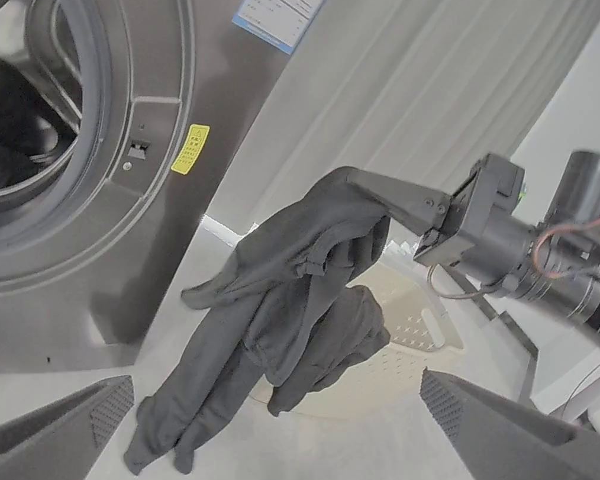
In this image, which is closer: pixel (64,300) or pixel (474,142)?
pixel (64,300)
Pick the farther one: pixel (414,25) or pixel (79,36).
pixel (414,25)
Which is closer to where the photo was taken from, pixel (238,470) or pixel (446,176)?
pixel (238,470)
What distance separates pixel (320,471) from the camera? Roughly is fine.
586 mm
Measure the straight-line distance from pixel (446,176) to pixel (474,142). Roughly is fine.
235 mm
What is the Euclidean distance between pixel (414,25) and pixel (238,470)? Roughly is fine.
1207 mm
